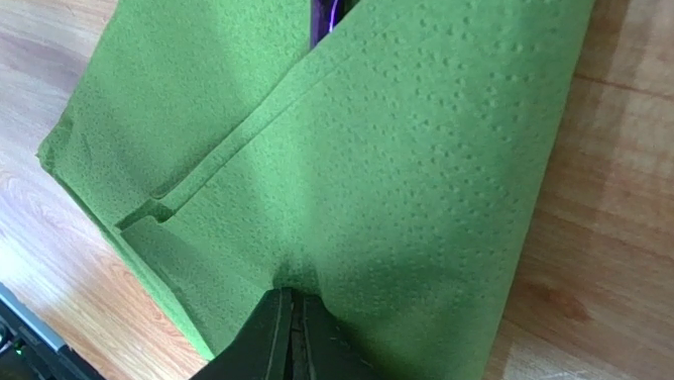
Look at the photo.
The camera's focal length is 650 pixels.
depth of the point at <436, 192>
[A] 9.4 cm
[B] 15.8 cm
A
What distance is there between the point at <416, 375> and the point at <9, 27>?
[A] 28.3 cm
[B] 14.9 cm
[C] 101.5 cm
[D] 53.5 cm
B
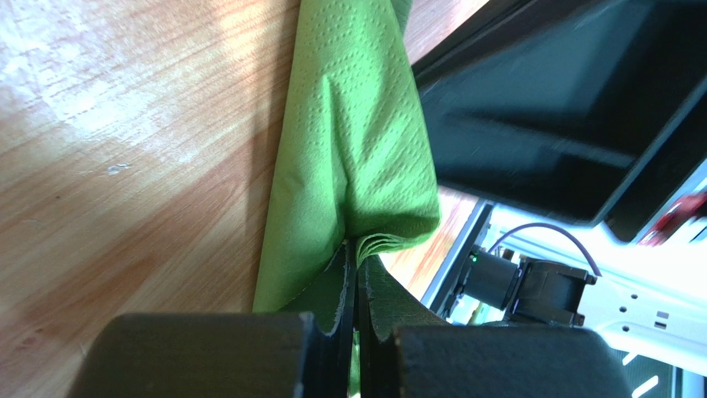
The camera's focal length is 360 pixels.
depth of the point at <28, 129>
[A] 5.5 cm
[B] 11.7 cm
A
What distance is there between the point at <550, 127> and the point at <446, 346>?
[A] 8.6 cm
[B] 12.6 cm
A
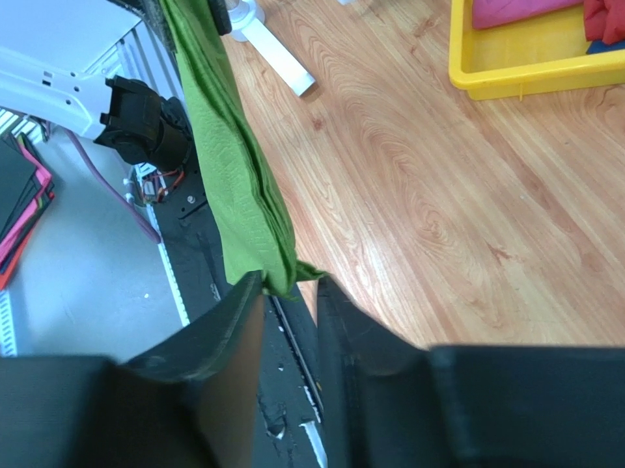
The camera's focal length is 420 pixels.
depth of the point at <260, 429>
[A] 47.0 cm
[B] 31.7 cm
A
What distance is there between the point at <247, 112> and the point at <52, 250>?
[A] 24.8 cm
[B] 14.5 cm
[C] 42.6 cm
C
